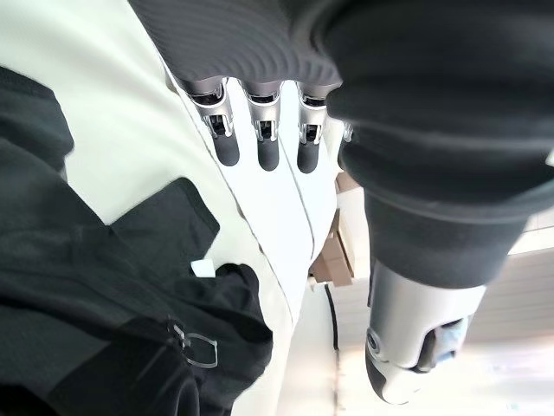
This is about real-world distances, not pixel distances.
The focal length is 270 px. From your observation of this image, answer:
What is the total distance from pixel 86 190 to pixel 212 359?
204 mm

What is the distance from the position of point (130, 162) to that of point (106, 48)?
131mm

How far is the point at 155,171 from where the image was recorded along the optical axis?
33.8 cm

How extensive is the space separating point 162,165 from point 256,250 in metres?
0.243

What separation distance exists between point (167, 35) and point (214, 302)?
266 mm

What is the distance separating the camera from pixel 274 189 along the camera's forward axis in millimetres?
694

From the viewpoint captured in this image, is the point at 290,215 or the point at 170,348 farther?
the point at 290,215

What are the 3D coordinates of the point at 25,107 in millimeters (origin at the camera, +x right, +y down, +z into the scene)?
(-213, -97, 217)

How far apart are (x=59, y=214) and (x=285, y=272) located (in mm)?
488

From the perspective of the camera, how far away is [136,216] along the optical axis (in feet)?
0.984

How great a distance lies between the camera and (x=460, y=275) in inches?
2.33

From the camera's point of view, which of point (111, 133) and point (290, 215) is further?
point (290, 215)

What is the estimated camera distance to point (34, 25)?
0.774ft

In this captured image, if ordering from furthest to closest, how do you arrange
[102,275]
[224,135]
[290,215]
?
[290,215] → [102,275] → [224,135]

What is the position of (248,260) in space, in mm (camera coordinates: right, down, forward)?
(-69, 64, 496)

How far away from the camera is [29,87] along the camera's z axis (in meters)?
0.225

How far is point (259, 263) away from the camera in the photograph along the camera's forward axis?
52.8cm

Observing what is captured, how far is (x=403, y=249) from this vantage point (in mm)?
61

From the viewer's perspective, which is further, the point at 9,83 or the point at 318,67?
the point at 9,83

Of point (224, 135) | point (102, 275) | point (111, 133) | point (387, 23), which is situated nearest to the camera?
point (387, 23)

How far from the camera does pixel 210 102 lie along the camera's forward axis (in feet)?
0.405

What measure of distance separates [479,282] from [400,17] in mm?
55

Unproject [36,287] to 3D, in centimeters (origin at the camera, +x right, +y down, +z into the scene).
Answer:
(-15.9, 3.9, 17.1)
